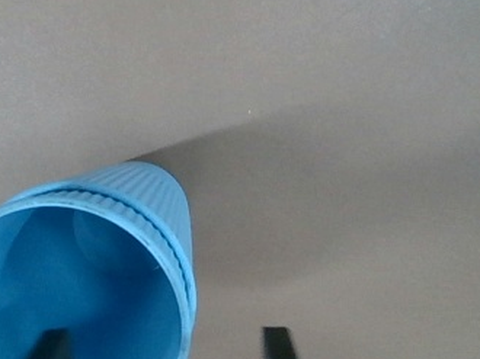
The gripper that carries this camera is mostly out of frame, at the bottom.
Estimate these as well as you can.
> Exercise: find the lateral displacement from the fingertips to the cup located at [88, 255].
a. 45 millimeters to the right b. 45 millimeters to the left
b.
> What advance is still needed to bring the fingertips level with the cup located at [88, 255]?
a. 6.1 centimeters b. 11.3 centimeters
b.
